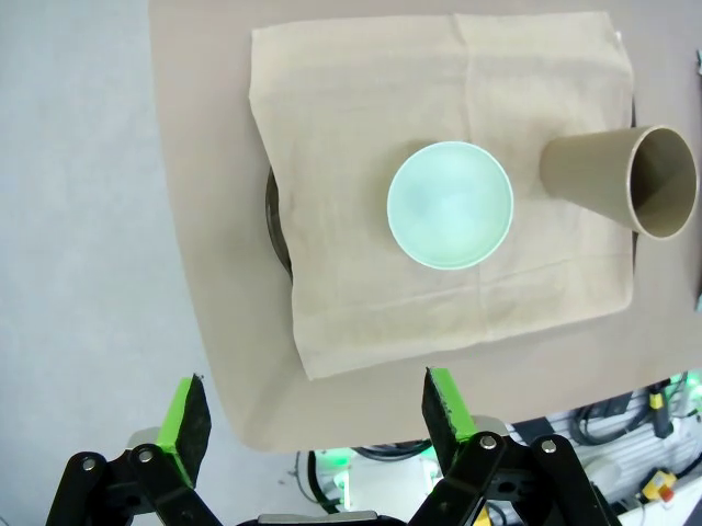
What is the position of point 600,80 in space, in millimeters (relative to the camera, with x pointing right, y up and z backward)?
(280, 210, -346)

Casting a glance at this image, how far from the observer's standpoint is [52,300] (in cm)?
137.6

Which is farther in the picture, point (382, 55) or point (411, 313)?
point (411, 313)

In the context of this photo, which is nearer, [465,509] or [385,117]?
[465,509]

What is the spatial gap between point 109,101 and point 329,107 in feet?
4.113

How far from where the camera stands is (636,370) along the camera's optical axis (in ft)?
1.515

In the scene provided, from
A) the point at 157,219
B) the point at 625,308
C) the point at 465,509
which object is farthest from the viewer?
the point at 157,219

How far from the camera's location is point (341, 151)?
0.375 meters

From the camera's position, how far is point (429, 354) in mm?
443

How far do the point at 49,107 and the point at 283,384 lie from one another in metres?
1.513

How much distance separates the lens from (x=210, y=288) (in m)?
0.420

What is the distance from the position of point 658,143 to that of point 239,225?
39.9cm

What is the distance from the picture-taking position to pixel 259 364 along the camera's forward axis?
448 mm

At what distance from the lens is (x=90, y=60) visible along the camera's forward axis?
1.114 meters

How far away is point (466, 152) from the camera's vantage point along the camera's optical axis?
1.093ft

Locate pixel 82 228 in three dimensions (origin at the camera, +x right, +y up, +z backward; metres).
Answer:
(-1.026, 0.158, -1.297)

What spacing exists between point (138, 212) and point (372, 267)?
1175 mm

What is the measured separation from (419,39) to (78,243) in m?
1.493

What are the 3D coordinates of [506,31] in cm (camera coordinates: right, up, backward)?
(16.4, 24.8, -34.1)

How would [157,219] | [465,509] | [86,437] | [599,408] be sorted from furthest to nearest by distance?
[86,437], [157,219], [599,408], [465,509]

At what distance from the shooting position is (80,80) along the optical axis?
3.723ft

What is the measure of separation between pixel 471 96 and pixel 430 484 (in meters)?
0.585

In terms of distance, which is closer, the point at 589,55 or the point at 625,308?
the point at 589,55
